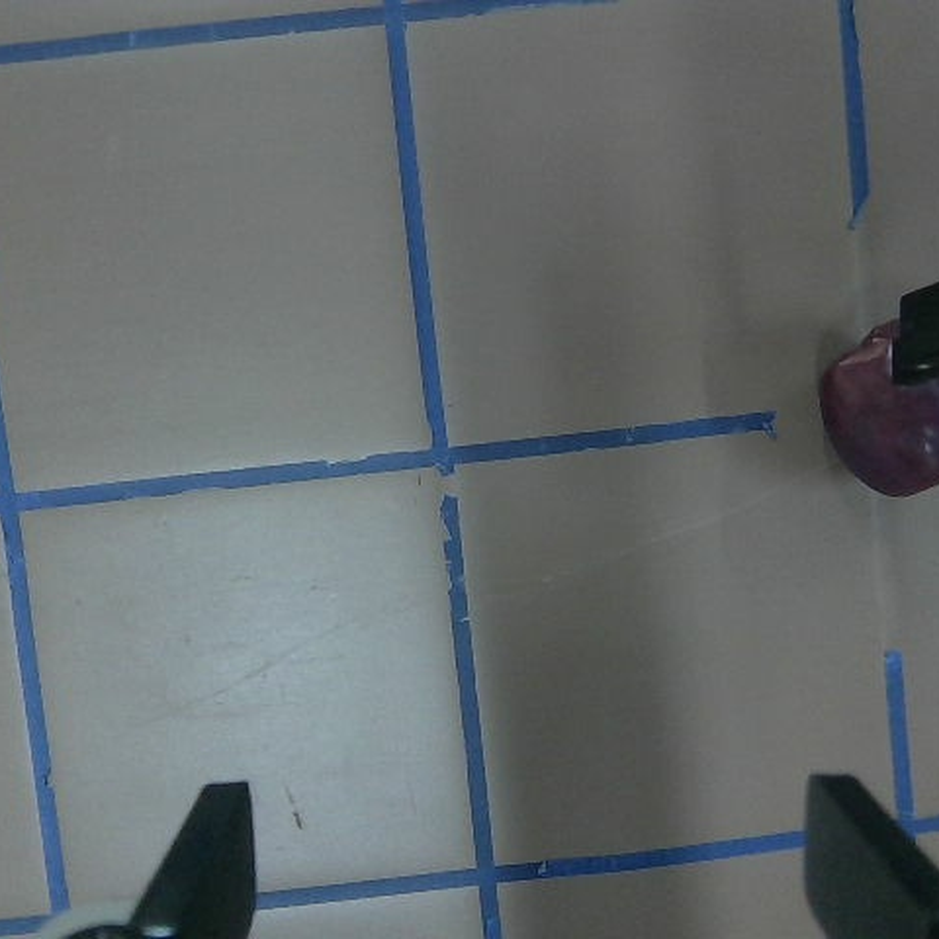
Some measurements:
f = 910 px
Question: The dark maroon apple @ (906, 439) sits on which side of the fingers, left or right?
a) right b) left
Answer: a

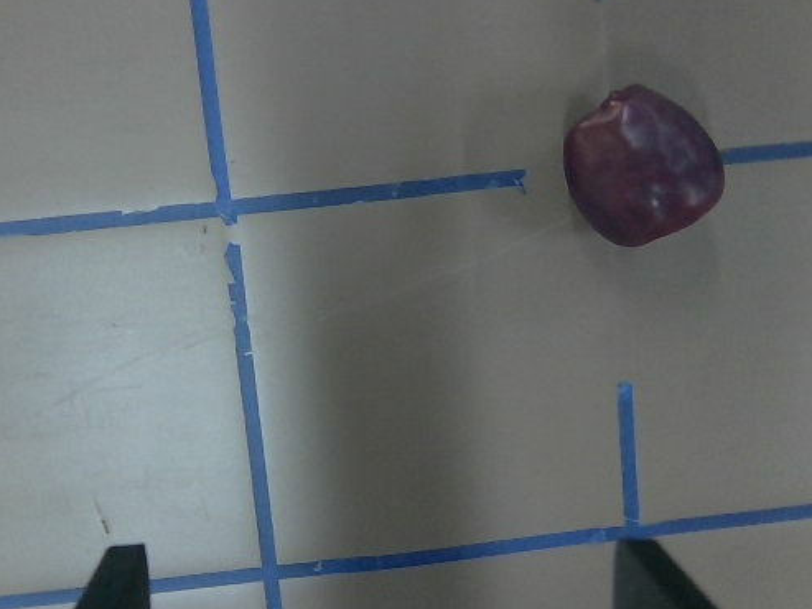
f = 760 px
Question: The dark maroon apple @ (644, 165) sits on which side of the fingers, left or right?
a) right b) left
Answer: a

